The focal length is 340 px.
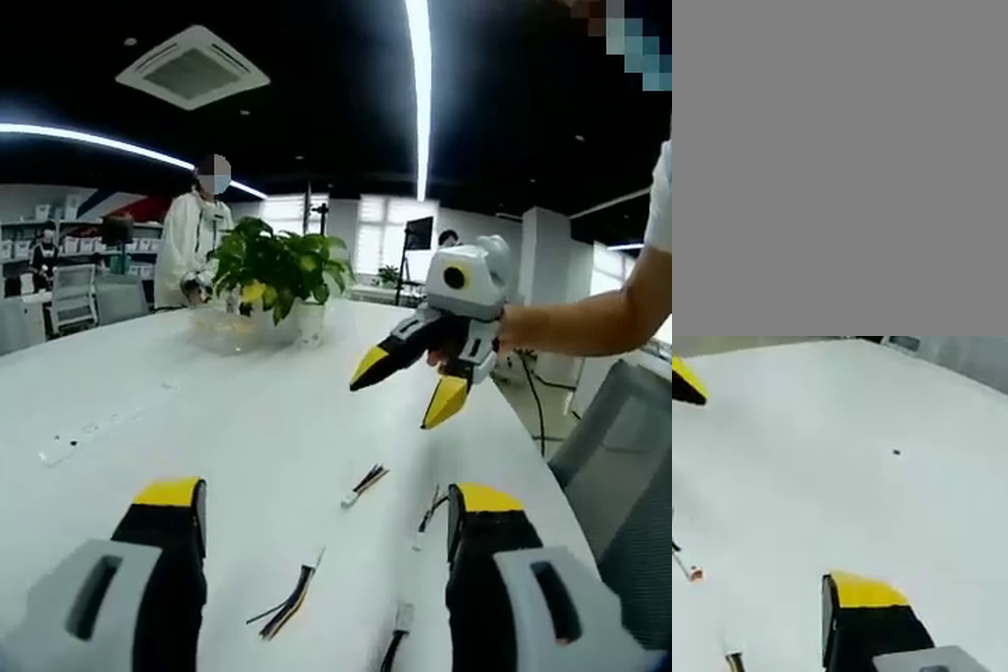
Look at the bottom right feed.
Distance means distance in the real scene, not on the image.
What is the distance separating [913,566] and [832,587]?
8.43 inches

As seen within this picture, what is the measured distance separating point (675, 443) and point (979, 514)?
0.373 metres

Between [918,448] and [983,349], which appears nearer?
[918,448]

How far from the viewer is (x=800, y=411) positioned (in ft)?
1.673

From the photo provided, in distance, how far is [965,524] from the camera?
364 mm

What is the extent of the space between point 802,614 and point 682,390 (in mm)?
189

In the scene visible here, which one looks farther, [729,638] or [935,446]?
[935,446]

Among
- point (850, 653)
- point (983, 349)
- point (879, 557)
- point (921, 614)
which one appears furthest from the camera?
point (983, 349)

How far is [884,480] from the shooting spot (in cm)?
40.2

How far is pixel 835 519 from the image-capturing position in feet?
1.082

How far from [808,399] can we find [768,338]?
3.930m

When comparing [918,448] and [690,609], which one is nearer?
[690,609]

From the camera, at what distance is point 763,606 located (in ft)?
0.778

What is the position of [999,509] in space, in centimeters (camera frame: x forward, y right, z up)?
(40.0, 20.3, -1.7)

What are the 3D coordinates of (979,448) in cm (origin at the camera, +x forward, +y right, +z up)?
(53.2, 23.6, 7.6)

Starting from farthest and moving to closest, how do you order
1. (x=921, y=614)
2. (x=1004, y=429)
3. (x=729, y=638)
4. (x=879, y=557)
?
(x=1004, y=429)
(x=879, y=557)
(x=921, y=614)
(x=729, y=638)

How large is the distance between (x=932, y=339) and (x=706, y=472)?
2.999 feet

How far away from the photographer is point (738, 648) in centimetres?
20.6

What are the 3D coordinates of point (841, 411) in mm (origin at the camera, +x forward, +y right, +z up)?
(537, 4, 146)

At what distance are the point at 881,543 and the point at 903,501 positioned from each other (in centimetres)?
7.7

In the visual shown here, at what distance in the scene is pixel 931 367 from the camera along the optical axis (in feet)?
3.045

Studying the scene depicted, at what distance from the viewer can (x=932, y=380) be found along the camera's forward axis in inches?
31.57

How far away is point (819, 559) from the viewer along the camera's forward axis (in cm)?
28.6
